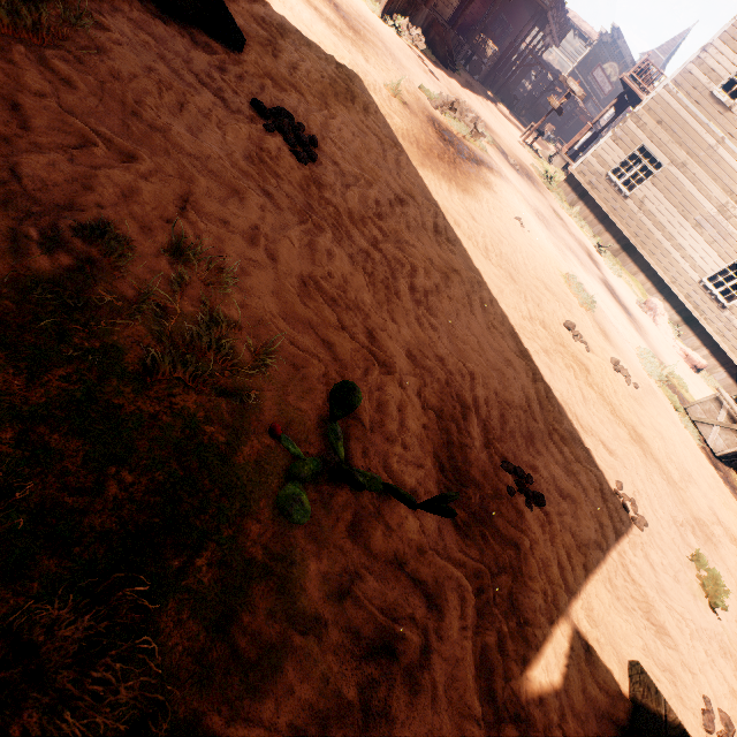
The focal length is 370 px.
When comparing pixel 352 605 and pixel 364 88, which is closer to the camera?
pixel 352 605

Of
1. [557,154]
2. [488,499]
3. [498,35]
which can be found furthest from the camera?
[498,35]

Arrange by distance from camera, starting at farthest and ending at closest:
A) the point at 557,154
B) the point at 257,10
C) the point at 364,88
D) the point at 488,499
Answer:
the point at 557,154
the point at 364,88
the point at 257,10
the point at 488,499

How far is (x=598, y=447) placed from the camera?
4.52 meters

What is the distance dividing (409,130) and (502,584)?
306 inches

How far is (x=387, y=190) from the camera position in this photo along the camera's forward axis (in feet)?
16.1

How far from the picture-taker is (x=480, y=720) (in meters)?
1.60

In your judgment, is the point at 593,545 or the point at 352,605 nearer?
the point at 352,605

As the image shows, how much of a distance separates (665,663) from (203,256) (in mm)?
4647

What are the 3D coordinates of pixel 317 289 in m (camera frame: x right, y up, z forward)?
(-0.36, 0.55, 2.56)

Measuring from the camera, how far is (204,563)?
131cm

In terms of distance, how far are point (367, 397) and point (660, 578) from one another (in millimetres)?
3856

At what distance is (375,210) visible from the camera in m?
4.36

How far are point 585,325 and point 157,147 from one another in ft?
24.6

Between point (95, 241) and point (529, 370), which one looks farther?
point (529, 370)

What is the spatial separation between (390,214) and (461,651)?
4268 mm

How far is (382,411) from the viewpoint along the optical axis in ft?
7.59

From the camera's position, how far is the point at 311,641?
137cm

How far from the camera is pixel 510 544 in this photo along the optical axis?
2.55 meters

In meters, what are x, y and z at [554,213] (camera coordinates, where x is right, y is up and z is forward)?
(6.71, 5.59, 13.30)

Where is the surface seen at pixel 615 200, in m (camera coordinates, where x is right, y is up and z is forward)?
(10.96, 7.43, 16.34)

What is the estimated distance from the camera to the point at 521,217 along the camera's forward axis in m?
8.98

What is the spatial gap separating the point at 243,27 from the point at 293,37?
4.45 ft
